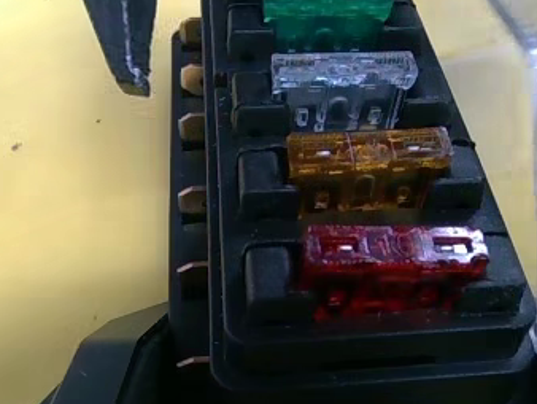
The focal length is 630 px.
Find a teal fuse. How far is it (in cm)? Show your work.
Location: (316, 18)
Opposite edges: (266, 18), (386, 18)
Size in the image = 386 - 266 = 120 px
Physical size ≈ 1.9 cm
Distance = focal length × physical size / size in the image = 630 × 1.9 / 120 = 10.0 cm
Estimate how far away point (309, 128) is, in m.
0.09
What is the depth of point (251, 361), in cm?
7.0
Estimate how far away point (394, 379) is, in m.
0.07
